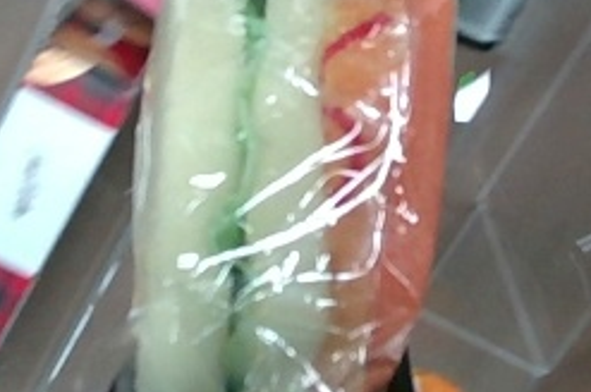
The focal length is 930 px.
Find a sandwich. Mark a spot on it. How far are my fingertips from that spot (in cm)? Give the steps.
Where the fingertips would meet: at (275, 377), depth ≈ 15.5 cm
Sandwich: at (288, 201), depth ≈ 12.8 cm
Forward = object depth - fingertip depth = 12.8 - 15.5 = -2.7 cm
Right of the fingertips ≈ 0.3 cm
Down from the fingertips ≈ -3.4 cm
Straight-line distance = sqrt(forward^2 + right^2 + down^2) = sqrt((-2.7)^2 + 0.3^2 + (-3.4)^2) = 4.4 cm
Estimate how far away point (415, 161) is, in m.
0.134
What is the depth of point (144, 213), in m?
0.131
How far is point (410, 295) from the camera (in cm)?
13.2
